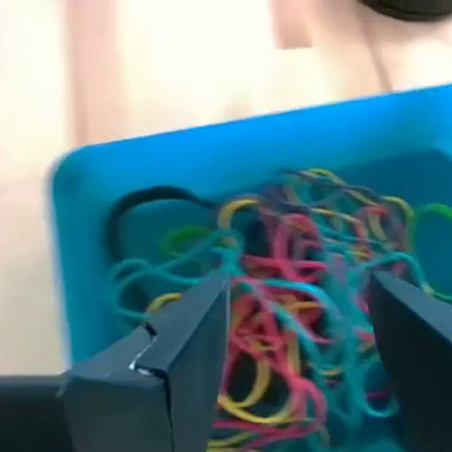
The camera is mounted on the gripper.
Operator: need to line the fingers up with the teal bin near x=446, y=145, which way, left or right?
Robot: Right!
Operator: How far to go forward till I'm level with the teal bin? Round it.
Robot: I'd say 19 cm.
